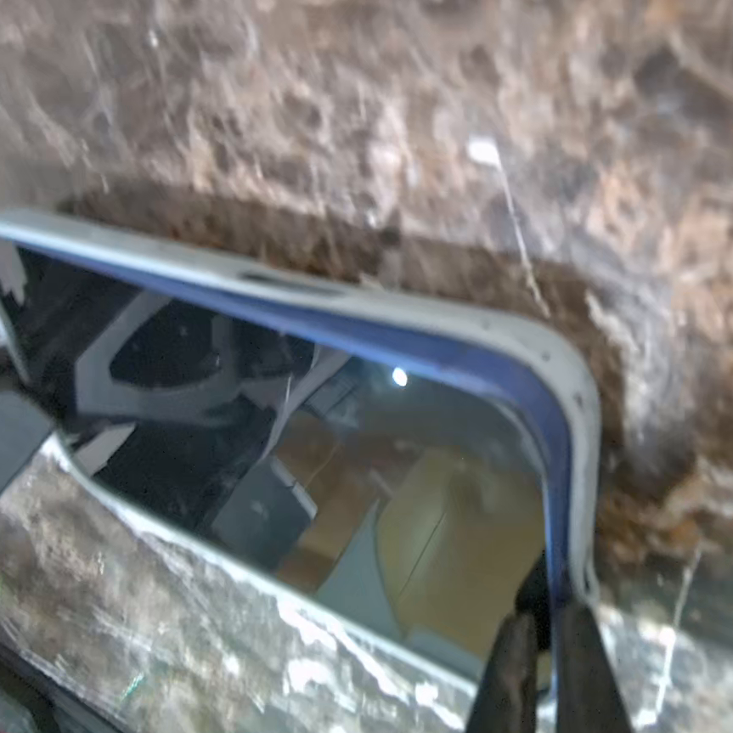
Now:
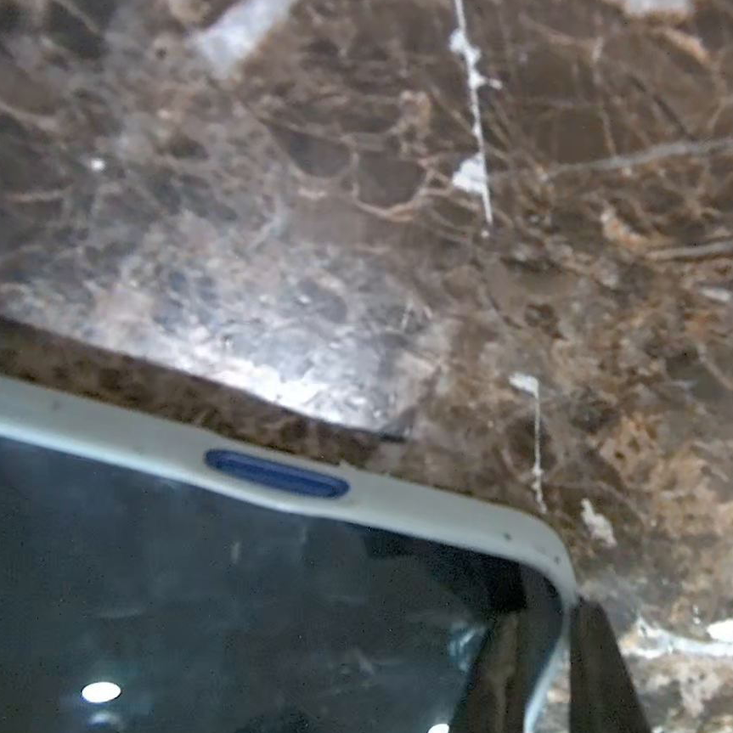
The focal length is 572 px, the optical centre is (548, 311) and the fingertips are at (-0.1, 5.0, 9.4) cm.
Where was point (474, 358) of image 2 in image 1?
[429, 137]
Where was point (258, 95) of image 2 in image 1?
out of view
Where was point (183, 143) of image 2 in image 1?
out of view
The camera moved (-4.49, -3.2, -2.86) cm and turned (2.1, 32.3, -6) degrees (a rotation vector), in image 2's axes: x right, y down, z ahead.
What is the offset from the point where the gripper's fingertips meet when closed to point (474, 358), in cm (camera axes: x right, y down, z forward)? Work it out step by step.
Same point in image 1: (429, 137)
Lens distortion: small
Without the rotation = (429, 137) rotated by (-2.1, -32.3, 6) degrees = (30, 69)
Disparity in x = 30 − 474 = -444 px
Pixels from centre = 30 − 548 = -518 px
Depth = (focal length × move right − pixels from centre × move ahead) ÷ disparity = (572 × (-4.49) − (-518) × (-2.86)) ÷ (-444) = (-2568.28 − 1481.48) ÷ (-444) = -4049.76 ÷ (-444) = 9.1 cm
Right of the camera = (x − centre x) × depth ÷ focal length = (474 − 548) × 9.1 ÷ 572 = -1.2 cm
Down from the camera = (y − centre y) × depth ÷ focal length = (358 − 311) × 9.1 ÷ 572 = 0.7 cm
Offset = (right, down, depth) − fingertips = (-1.2, 0.7, 9.1) − (-0.1, 5.0, 9.4) = (-1.1, -4.3, -0.3) cm
Between the fingers? no
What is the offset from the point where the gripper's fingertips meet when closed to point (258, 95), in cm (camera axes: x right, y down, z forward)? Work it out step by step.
Same point in image 1: out of view, so can't triangulate
Estimated depth ≈ 7.8 cm
Right of the camera = (x − centre x) × depth ÷ focal length = (258 − 548) × 7.8 ÷ 572 = -4.0 cm
Down from the camera = (y − centre y) × depth ÷ focal length = (95 − 311) × 7.8 ÷ 572 = -2.9 cm
Offset = (right, down, depth) − fingertips = (-4.0, -2.9, 7.8) − (-0.1, 5.0, 9.4) = (-3.9, -7.9, -1.6) cm
Between the fingers? no
